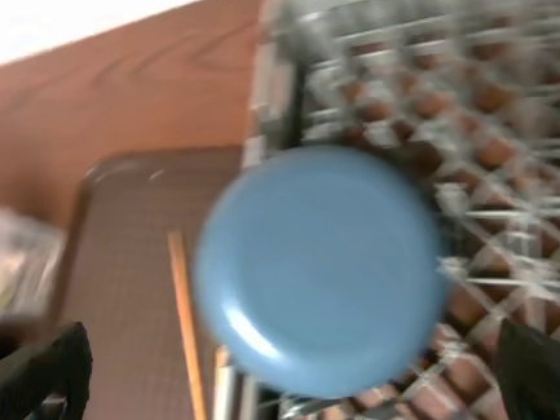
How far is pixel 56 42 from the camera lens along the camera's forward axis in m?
0.741

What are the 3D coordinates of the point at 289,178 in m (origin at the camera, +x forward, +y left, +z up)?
(0.304, -0.007, 0.022)

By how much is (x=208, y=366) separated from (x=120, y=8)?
53.9 cm

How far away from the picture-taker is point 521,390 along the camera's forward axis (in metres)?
0.085

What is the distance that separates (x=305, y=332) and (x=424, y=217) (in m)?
0.118

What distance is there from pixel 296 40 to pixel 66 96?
447 millimetres

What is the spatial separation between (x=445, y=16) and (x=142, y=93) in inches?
16.27

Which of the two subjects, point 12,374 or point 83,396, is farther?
point 83,396

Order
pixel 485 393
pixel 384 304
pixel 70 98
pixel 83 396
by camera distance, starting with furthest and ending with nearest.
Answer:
pixel 70 98 → pixel 485 393 → pixel 384 304 → pixel 83 396

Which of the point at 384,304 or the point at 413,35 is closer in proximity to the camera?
the point at 384,304

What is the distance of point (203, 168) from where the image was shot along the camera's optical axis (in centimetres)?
51.0

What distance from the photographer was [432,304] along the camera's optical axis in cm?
28.8

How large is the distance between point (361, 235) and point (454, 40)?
231 millimetres

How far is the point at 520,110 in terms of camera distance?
348mm

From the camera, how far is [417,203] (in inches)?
11.94

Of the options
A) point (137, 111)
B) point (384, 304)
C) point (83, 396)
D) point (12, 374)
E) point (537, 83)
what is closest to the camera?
point (12, 374)

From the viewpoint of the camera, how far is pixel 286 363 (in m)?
0.282

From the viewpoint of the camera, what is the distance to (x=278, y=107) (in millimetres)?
401

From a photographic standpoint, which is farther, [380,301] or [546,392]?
[380,301]

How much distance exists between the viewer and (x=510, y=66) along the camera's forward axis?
0.365 m

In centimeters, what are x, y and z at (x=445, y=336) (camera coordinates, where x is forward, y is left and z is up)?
(33.9, -13.6, -10.4)

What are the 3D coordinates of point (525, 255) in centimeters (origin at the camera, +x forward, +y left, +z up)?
(32.1, -19.3, -3.6)

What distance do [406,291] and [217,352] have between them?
0.230 m
